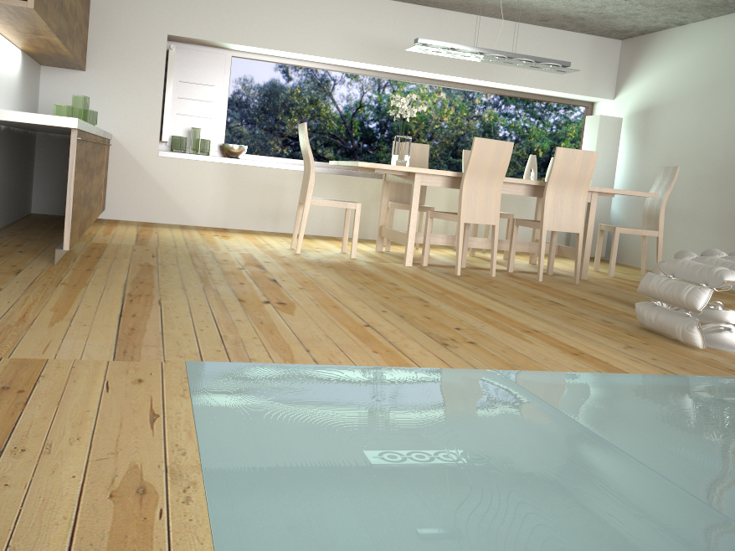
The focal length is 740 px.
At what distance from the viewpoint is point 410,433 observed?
1.97m

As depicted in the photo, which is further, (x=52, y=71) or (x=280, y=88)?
(x=280, y=88)

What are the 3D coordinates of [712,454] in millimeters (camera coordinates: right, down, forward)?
(945, 488, 2064)

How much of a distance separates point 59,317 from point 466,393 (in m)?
1.58

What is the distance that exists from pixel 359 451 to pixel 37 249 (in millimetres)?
3476

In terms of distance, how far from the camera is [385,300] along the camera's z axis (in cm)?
404

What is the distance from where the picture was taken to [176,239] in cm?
586

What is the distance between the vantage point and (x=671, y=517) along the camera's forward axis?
1623 millimetres

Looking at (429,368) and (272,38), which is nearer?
(429,368)

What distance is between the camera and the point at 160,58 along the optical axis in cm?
689

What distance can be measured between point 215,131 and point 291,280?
3633 mm

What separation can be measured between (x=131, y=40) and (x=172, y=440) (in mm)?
5922

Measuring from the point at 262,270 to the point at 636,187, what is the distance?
15.7ft

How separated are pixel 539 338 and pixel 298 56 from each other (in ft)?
16.2

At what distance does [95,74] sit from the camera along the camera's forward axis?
22.2 ft

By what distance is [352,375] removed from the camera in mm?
2468

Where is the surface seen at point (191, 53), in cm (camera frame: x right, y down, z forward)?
(-176, -222, 730)

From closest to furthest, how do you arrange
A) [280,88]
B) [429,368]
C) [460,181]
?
1. [429,368]
2. [460,181]
3. [280,88]

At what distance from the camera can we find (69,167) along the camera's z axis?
156 inches

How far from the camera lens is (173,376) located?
225cm

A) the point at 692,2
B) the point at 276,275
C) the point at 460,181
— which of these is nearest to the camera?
the point at 276,275

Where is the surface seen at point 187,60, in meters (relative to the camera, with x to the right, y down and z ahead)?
(-1.79, -2.14, 7.30)

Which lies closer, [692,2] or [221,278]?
[221,278]
